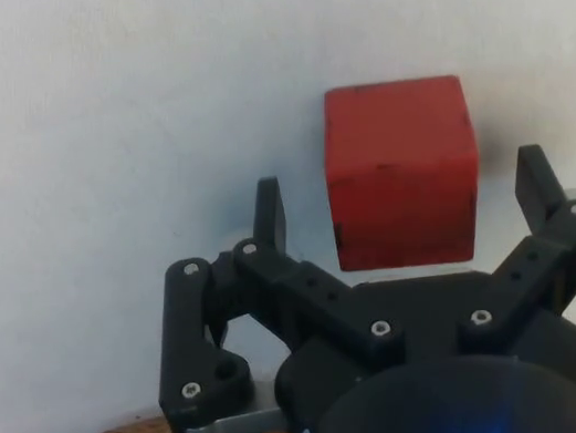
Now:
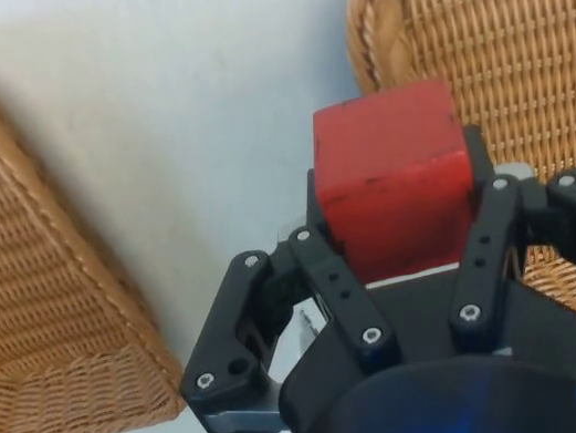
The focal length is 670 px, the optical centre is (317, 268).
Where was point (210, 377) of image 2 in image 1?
moved
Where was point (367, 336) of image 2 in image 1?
moved
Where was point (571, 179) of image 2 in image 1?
moved
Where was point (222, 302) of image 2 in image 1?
moved
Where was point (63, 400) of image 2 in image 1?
out of view
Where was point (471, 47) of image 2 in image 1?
out of view
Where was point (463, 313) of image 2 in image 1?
moved
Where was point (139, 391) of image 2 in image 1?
out of view
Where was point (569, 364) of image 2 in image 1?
on the gripper
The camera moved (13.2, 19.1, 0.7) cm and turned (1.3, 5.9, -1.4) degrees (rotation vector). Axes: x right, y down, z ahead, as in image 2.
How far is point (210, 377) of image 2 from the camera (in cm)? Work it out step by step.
Match in image 1: it moved, so can't triangulate
Depth ≈ 15.5 cm
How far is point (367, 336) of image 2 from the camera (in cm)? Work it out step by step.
Match in image 1: it moved, so can't triangulate
Depth ≈ 13.9 cm
